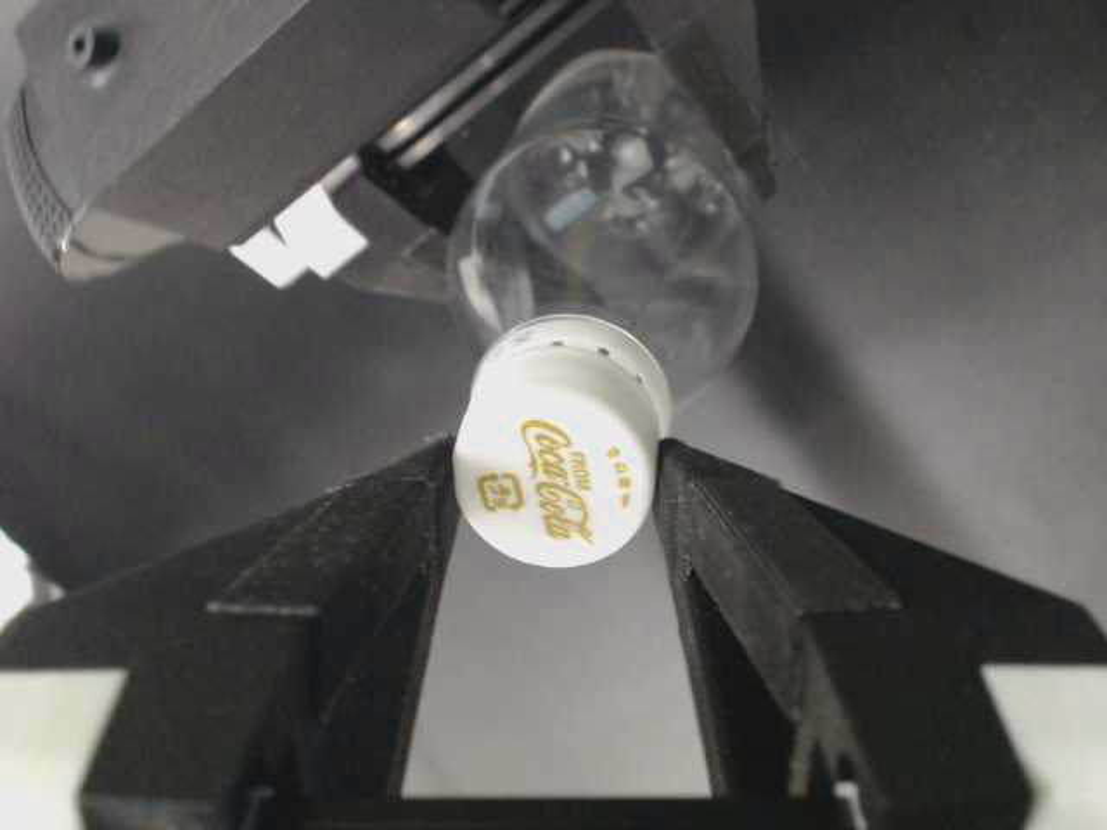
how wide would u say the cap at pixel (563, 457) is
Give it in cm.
approximately 2.8 centimetres
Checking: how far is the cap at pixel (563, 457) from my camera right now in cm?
approximately 15.7 centimetres
